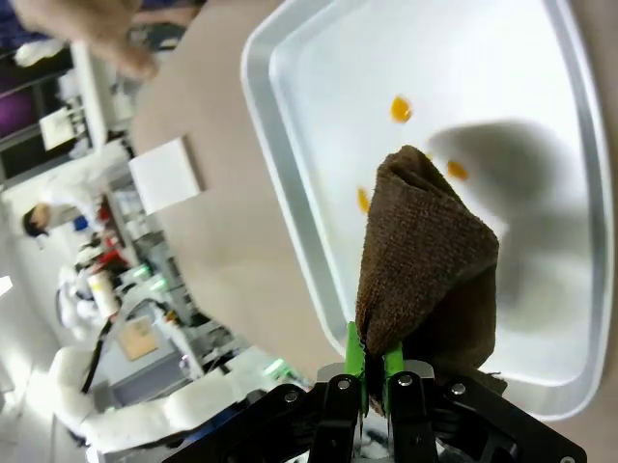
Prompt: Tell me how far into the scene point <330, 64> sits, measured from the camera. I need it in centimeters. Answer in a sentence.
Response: Looking through the camera, point <330, 64> is about 26.6 cm away.

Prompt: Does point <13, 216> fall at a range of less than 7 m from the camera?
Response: yes

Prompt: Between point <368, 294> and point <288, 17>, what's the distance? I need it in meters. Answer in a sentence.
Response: In the real scene, point <368, 294> and point <288, 17> are separated by 0.252 m, point to point.

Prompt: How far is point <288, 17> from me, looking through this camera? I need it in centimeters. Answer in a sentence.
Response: In camera coordinates, point <288, 17> has a depth of 25.7 cm.

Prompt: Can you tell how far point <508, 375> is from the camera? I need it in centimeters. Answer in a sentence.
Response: From where the picture was taken, point <508, 375> is about 24.4 cm away.

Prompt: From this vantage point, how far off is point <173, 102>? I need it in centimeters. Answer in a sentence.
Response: The camera sees point <173, 102> at a depth of 56.3 cm.

